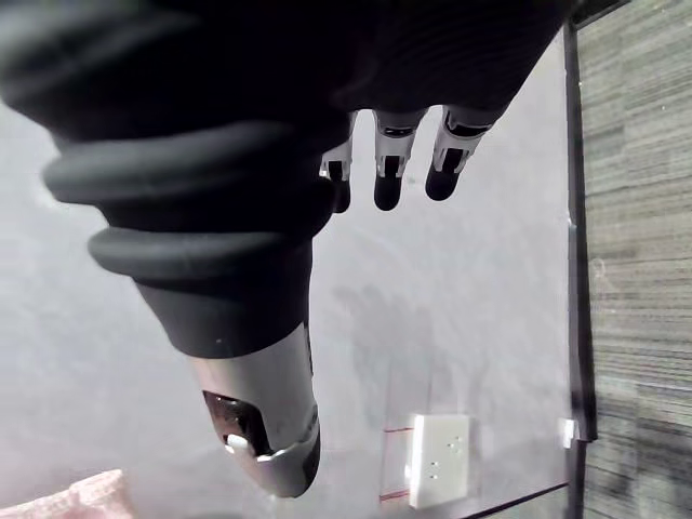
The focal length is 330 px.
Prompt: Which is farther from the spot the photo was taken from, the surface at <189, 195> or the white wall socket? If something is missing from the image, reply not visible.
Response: The white wall socket is more distant.

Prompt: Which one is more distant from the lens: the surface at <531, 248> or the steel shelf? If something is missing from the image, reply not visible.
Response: not visible

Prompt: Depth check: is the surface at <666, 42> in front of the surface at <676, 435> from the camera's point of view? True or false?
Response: False.

